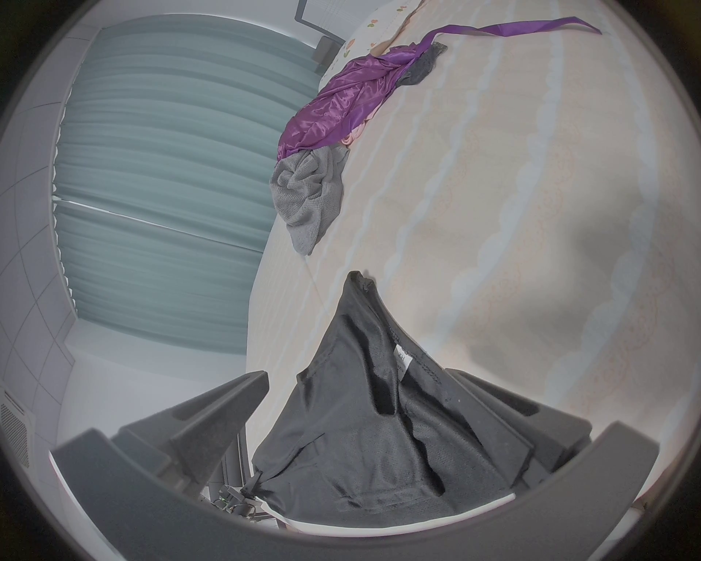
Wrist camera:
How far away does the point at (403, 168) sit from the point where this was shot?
Approx. 0.188 m

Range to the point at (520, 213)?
Approx. 0.087 m

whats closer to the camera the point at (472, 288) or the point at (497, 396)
The point at (497, 396)

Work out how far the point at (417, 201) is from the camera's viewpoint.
Approx. 0.163 m

